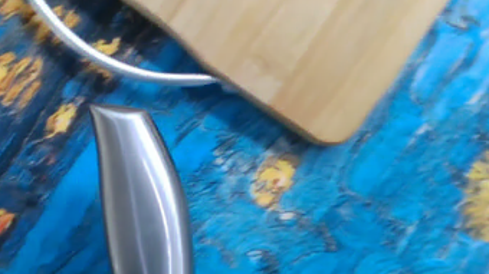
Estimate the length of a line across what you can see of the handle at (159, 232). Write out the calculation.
Actual size ≈ 2.1 cm
Edge pixels: (107, 239), (189, 229)
Size in pixels = sqrt((189 - 107)^2 + (239 - 229)^2) = 83 px
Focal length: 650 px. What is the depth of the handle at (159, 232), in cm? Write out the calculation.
Distance = focal length * actual size / size in pixels = 650 * 2.1 / 83 = 16.4 cm
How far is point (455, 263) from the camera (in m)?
0.29
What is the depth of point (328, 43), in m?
0.27
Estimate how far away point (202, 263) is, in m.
0.29
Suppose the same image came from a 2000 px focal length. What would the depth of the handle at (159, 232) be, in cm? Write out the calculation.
Distance = focal length * actual size / size in pixels = 2000 * 2.1 / 83 = 50.6 cm
